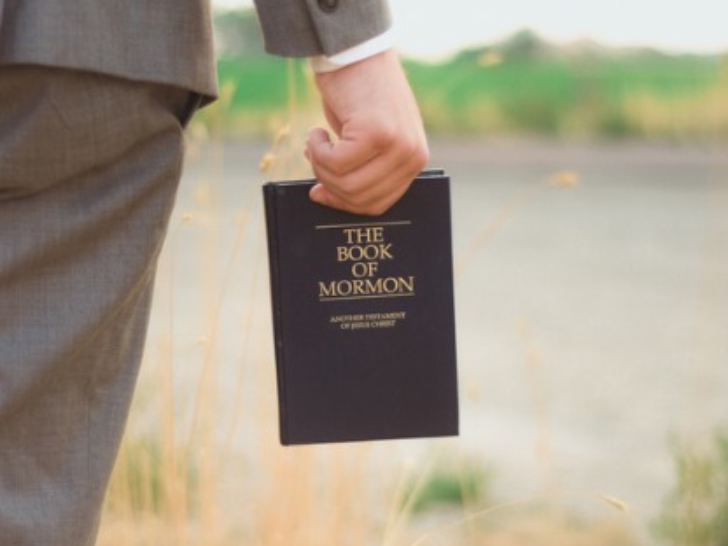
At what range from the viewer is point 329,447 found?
6.88 ft

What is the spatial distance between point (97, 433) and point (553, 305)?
4.99 m

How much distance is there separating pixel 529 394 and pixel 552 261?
269 cm

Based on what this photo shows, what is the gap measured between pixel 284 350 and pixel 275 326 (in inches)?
0.9

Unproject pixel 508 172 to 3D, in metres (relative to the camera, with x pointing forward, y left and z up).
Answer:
(11.74, -1.15, 0.80)

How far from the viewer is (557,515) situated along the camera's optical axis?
2.61m

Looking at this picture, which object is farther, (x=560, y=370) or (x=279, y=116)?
(x=560, y=370)

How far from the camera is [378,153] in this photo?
44.7 inches

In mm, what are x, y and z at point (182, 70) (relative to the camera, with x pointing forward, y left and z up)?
(1084, 134, 150)

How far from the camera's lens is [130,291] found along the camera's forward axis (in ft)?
3.57

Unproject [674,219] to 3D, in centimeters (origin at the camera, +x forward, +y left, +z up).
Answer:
(869, -183, 31)

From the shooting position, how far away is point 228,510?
3.02 meters

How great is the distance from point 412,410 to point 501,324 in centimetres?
441

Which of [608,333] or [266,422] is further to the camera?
[608,333]

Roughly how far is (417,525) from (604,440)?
3.46ft

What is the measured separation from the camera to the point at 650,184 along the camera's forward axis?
10.7 m

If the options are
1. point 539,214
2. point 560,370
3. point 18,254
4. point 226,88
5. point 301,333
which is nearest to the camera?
point 18,254

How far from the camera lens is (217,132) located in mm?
2060

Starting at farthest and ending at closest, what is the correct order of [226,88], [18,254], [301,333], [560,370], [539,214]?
[539,214]
[560,370]
[226,88]
[301,333]
[18,254]

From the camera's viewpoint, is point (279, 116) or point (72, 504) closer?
point (72, 504)

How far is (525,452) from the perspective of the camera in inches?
151

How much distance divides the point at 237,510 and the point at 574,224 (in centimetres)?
570

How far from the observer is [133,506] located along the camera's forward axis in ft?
7.83
